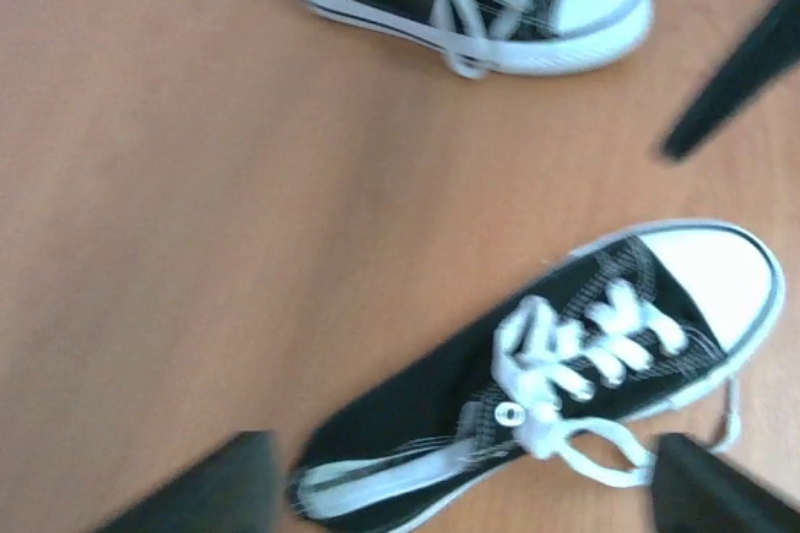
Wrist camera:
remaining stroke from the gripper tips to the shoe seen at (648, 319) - 0.150 m
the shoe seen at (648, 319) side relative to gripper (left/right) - Right
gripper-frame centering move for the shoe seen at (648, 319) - Right by 0.084 m, down by 0.059 m
